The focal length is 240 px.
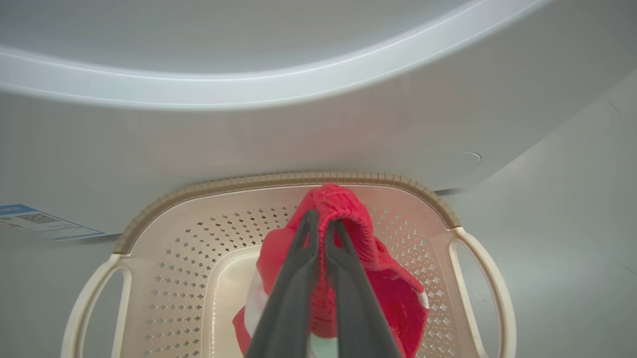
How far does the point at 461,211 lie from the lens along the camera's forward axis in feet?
0.85
